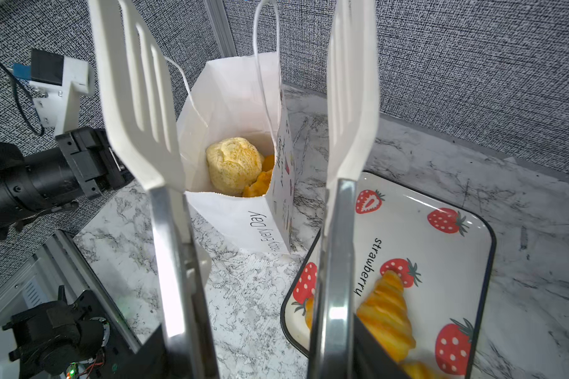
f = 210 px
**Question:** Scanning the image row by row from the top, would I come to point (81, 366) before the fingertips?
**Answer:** No.

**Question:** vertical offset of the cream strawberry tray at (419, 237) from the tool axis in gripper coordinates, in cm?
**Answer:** 18.4 centimetres down.

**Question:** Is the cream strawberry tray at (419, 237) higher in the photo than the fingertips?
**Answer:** Yes.

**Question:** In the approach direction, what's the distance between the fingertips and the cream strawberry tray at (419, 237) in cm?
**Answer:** About 25.2 centimetres.

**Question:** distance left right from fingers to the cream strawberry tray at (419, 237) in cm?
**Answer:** 30.2 centimetres to the right.

